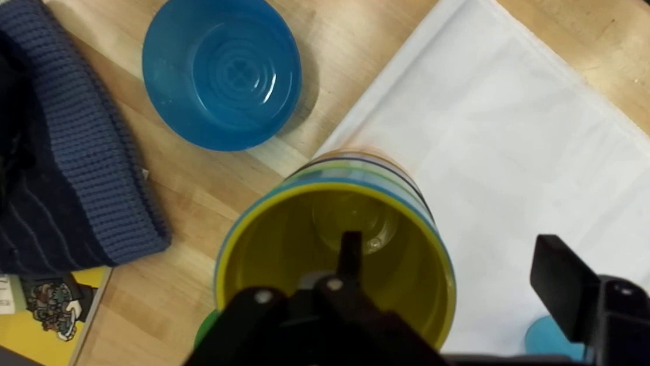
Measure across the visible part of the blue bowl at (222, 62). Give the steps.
Physical span: about 12.2 cm
Edge pixels: (143, 75), (301, 75)
Span in the image = 301 - 143 = 158 px
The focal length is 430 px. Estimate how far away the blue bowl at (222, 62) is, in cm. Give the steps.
Distance = focal length * physical span / span in the image = 430 * 12.2 / 158 = 33.2 cm
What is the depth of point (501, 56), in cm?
35.4
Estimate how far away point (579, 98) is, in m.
0.36
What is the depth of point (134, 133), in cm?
39.0
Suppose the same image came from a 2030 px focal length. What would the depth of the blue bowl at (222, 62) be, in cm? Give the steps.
Distance = focal length * physical span / span in the image = 2030 * 12.2 / 158 = 156.7 cm
